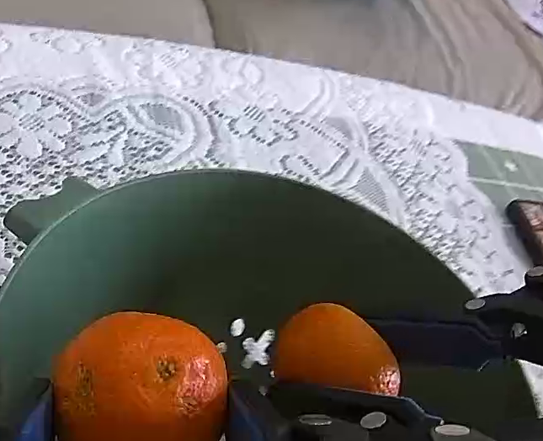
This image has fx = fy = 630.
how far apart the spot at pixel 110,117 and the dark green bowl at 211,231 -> 0.159 m
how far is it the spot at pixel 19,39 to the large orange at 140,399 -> 0.347 m
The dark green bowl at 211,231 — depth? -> 0.247 m
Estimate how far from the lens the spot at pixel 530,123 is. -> 0.633 m
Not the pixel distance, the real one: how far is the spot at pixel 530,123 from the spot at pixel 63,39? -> 0.479 m
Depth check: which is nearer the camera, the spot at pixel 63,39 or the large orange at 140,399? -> The large orange at 140,399
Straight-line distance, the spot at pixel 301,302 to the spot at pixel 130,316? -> 0.137 m
